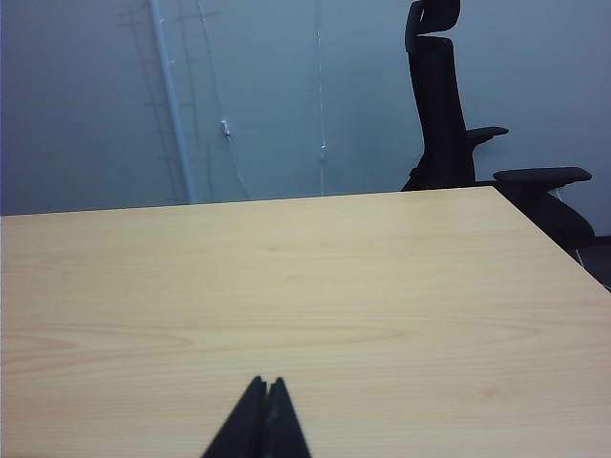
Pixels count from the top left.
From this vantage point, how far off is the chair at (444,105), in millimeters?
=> roughly 1244mm
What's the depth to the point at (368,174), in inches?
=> roughly 77.0in
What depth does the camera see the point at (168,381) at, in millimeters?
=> roughly 359mm
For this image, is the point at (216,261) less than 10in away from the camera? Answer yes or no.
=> no
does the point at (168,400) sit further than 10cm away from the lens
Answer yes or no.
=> yes
